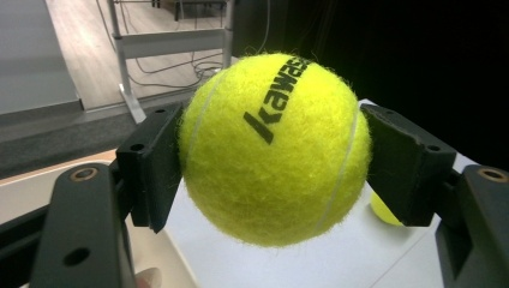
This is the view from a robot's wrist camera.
the tennis ball at 274,141 how wide
I need it in millimetres. about 67 mm
Report the depth value at the tennis ball at 274,141. I need it in millimetres. about 78 mm
